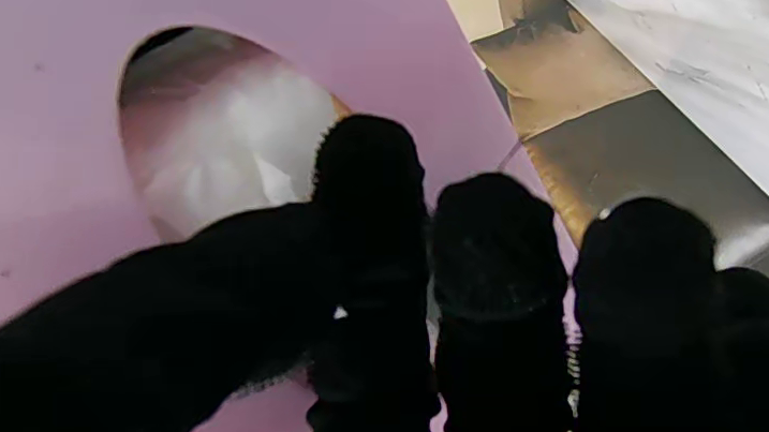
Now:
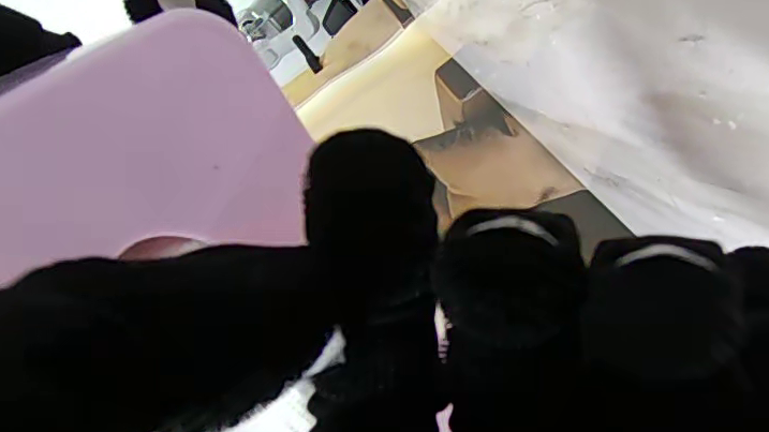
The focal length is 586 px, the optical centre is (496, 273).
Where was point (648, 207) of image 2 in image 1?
[729, 102]
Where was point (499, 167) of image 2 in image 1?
[562, 67]
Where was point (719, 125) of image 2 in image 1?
out of view
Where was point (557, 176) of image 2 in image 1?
[624, 75]
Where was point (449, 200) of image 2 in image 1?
[509, 104]
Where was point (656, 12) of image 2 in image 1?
out of view
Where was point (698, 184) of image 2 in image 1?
out of view
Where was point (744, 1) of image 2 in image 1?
out of view
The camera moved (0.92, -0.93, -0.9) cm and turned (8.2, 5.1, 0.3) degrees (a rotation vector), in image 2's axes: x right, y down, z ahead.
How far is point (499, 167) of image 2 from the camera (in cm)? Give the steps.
Same point in image 1: (562, 67)
Lens distortion: small
Without the rotation = (562, 67) rotated by (-8.2, -5.1, -0.3) degrees = (507, 158)
Shift in y = 158 - 167 = -9 px, too small to triangulate
Estimated depth ≈ 71.3 cm
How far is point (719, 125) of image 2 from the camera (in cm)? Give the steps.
Same point in image 1: out of view, so can't triangulate
Estimated depth ≈ 20.6 cm
